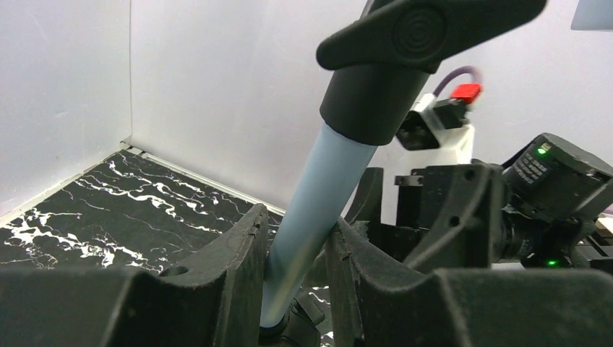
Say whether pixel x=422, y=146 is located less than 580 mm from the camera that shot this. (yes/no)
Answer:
yes
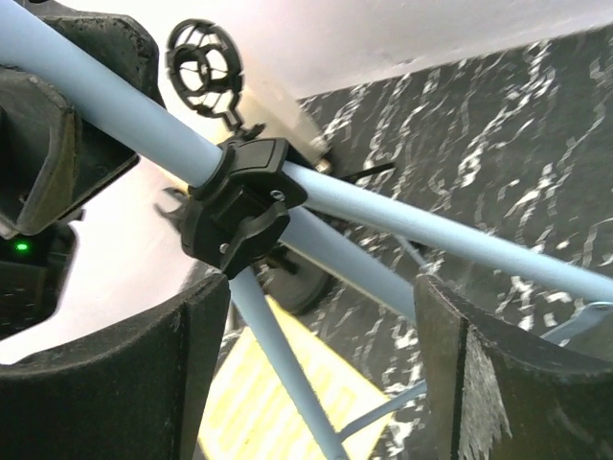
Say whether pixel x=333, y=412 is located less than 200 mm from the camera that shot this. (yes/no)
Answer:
no
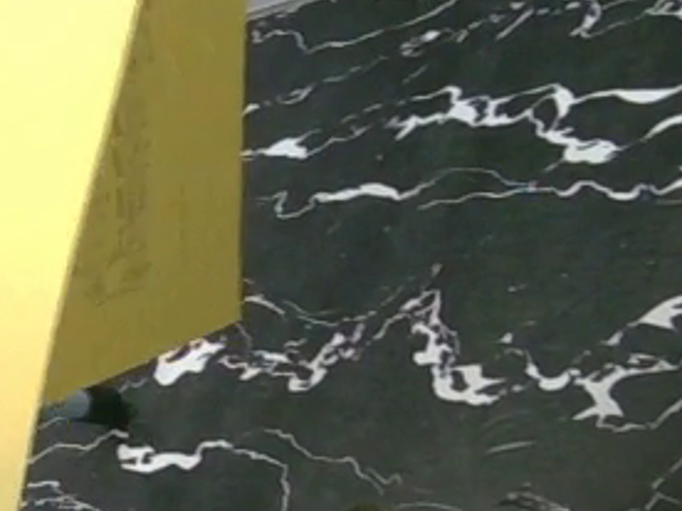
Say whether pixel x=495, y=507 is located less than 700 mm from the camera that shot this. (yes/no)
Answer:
yes
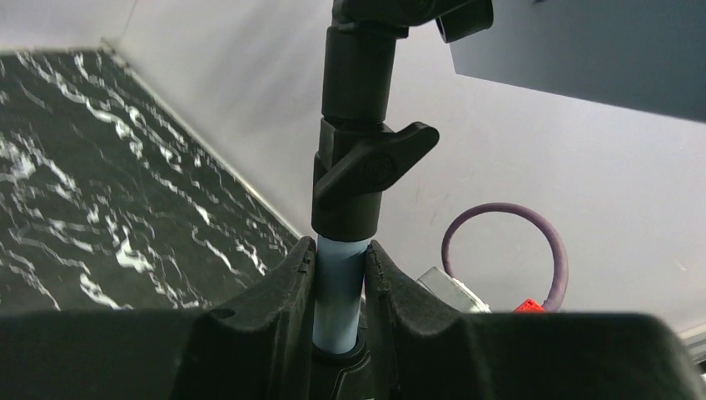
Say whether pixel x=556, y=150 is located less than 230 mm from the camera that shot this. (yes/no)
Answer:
no
